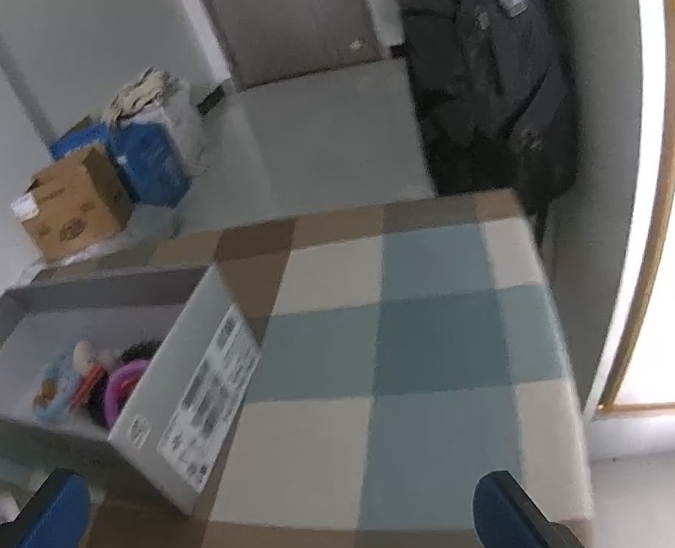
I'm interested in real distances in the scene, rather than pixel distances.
The point at (290, 361) lies at a distance from the point at (377, 99) of about 1.774 m.
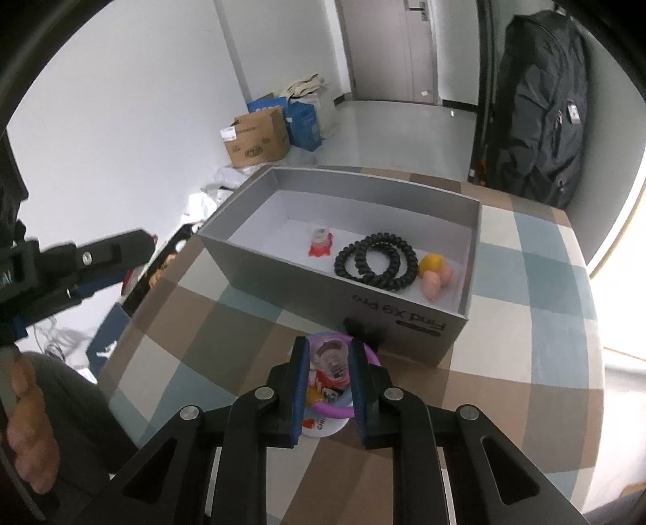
The point at (450, 194) lies at a distance from the point at (141, 414) of about 0.297 m.
